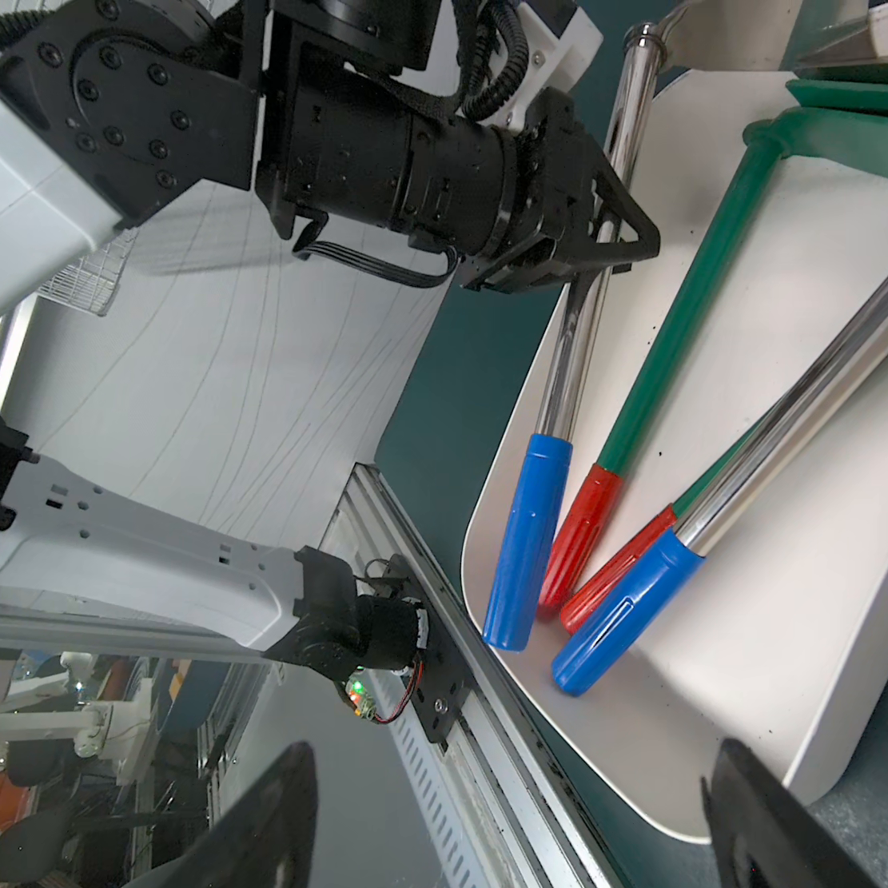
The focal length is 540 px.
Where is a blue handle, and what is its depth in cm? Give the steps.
Location: (666, 567)
Edge pixels: (561, 686), (684, 546)
Apparent size = sqrt((684 - 561)^2 + (686 - 546)^2) = 186 px
Real size: about 10.6 cm
Depth = focal length * real size / apparent size = 540 * 10.6 / 186 = 30.8 cm
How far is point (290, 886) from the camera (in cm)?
8.5
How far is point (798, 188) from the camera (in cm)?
34.9
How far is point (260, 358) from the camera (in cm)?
64.0
